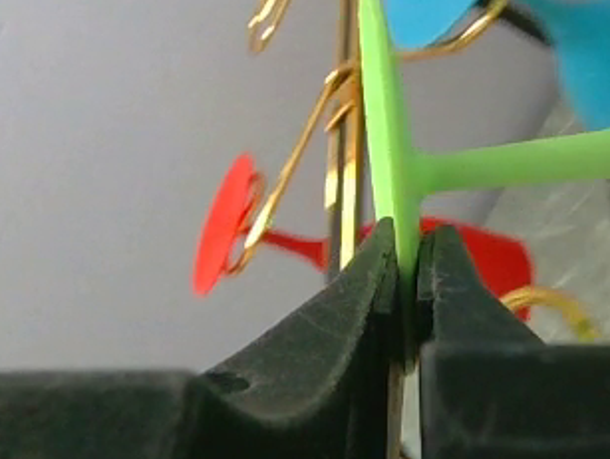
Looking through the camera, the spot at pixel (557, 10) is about 27.0 centimeters away.
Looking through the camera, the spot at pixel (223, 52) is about 62.1 centimeters away.
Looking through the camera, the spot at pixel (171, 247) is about 69.3 centimeters away.
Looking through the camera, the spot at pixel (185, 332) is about 73.7 centimeters away.
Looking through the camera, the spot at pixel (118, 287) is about 70.1 centimeters away.
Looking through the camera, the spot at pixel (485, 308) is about 9.8 centimeters away.
